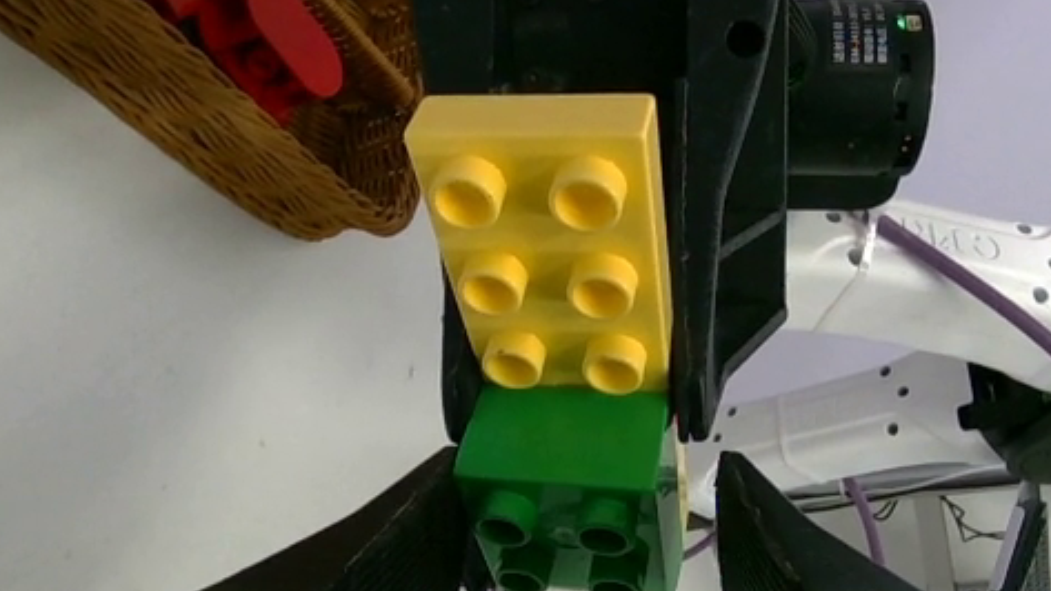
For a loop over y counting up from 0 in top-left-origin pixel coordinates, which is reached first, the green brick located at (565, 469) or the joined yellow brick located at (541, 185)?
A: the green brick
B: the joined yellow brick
B
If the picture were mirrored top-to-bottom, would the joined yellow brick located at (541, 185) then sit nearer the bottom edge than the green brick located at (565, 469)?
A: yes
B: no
A
